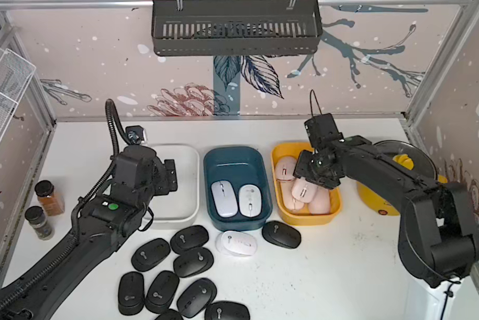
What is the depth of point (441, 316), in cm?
58.6
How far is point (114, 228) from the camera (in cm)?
57.4
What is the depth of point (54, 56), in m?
1.101
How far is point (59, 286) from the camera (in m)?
0.478
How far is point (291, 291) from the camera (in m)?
0.878
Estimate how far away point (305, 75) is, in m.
1.163
